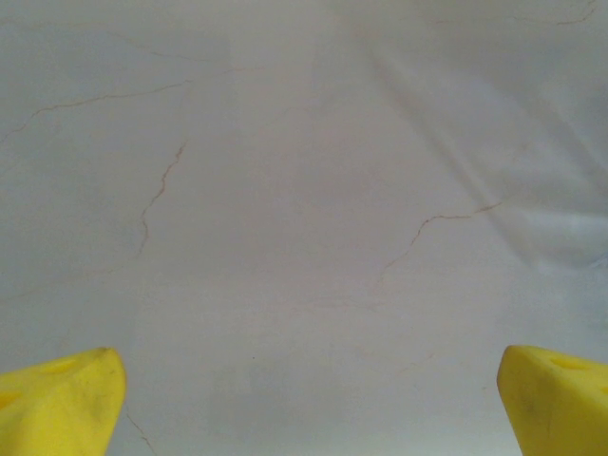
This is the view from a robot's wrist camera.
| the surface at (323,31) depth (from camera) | 36.5 cm |
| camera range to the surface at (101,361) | 8.6 cm |
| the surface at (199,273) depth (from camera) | 27.3 cm |
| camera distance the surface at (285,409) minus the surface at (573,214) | -7.1 cm |
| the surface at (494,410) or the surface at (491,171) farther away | The surface at (491,171) |
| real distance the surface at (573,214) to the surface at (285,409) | 28.5 cm |
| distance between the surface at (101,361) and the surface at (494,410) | 26.5 cm |
